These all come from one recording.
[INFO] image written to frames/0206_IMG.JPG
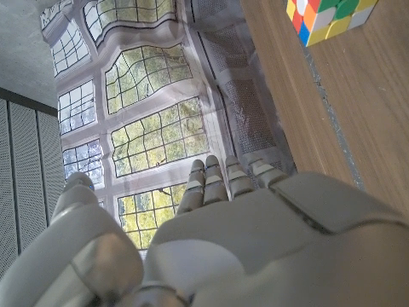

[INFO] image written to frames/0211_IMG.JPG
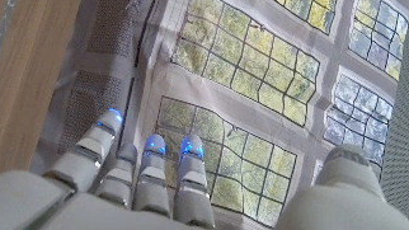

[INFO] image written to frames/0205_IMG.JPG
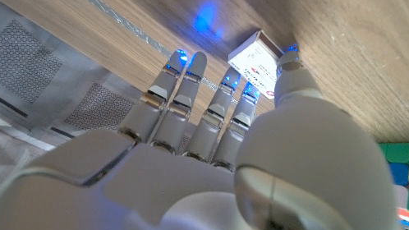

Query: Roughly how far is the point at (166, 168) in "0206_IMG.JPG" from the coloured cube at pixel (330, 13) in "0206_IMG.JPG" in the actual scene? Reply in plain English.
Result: They're about 48.0 centimeters apart.
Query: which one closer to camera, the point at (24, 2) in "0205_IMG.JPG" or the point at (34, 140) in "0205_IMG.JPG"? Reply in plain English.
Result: That would be the point at (24, 2) in "0205_IMG.JPG".
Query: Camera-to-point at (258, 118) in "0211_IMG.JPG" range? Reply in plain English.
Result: The depth is 63.2 centimeters.
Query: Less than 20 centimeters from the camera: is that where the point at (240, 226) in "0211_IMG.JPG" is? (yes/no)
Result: no
